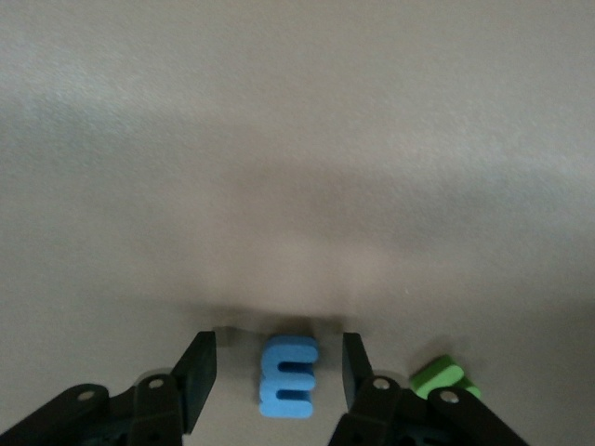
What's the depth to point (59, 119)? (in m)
0.138
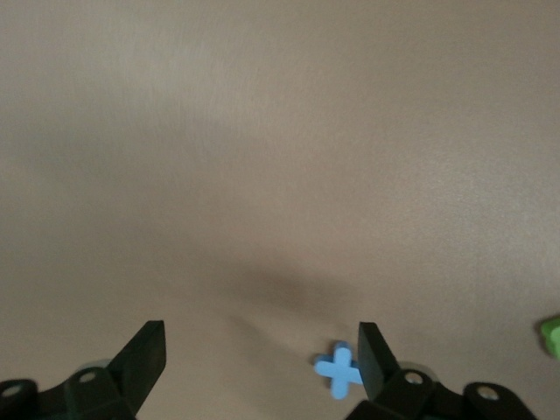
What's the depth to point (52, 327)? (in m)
0.211
